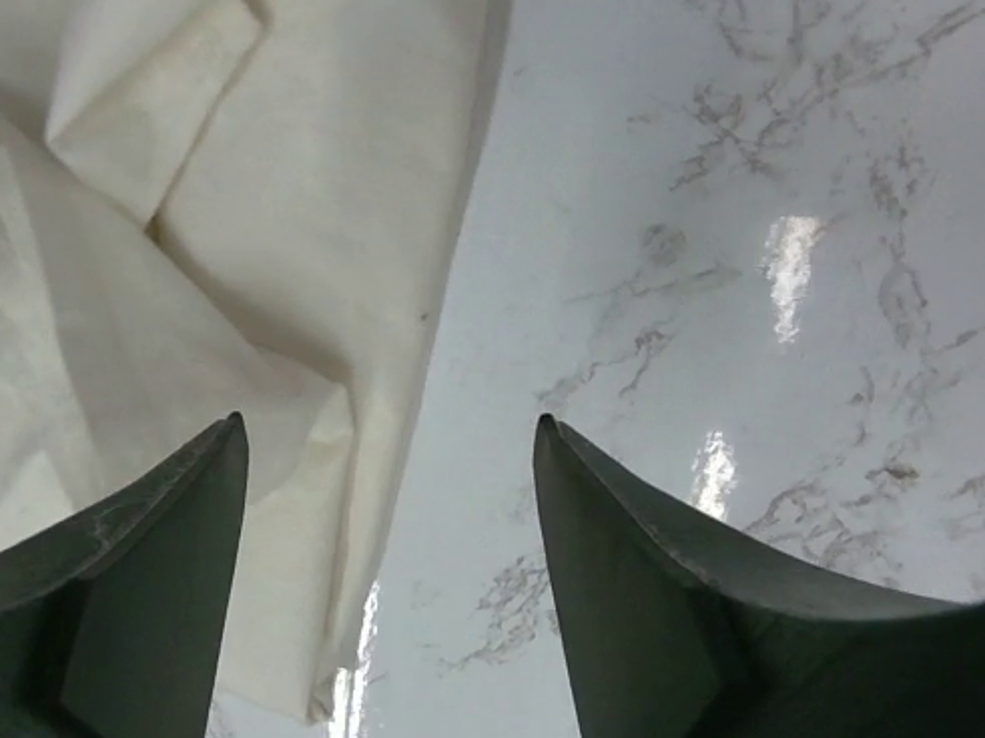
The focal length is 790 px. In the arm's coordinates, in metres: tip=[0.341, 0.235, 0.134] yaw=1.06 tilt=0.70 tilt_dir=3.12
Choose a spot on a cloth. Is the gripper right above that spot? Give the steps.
Cloth: pixel (211, 119)
Going straight down, the gripper lands at: (524, 305)
Gap right in the image ~ -0.108 m
Gap up in the image ~ 0.058 m
Image right, in the arm's axes = (cos(yaw), sin(yaw)) = (cos(1.06), sin(1.06)) = (0.489, 0.872)
Image up, in the arm's axes = (-sin(yaw), cos(yaw)) = (-0.872, 0.489)
Move = gap right * image right + gap up * image up = -0.108 * (0.489, 0.872) + 0.058 * (-0.872, 0.489) = (-0.103, -0.066) m
Goal = tip + move = (0.341, 0.235) + (-0.103, -0.066) = (0.238, 0.169) m
Length of the move = sqrt((-0.103)**2 + (-0.066)**2) = 0.122 m
Lined up (within 0.02 m)? 0.122 >= 0.02, so no
